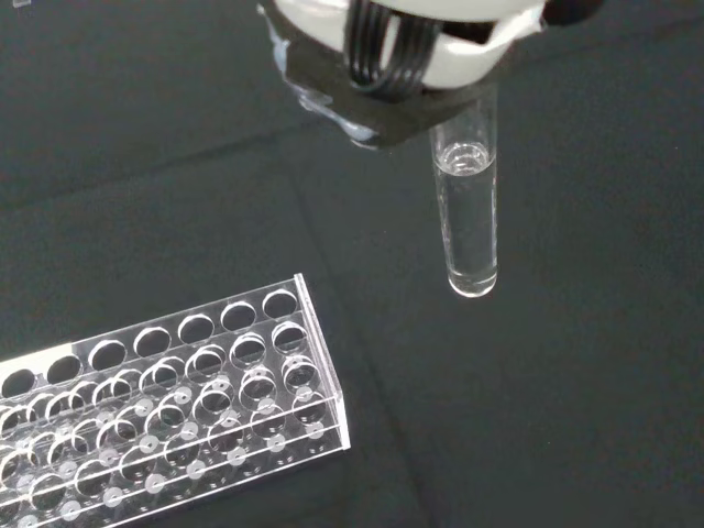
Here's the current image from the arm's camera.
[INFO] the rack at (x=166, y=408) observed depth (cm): 41
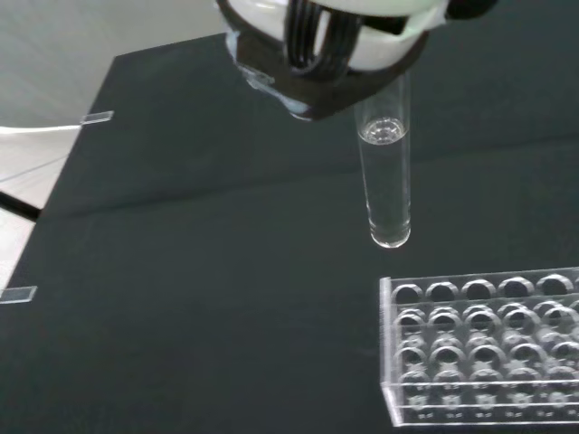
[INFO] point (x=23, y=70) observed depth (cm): 107
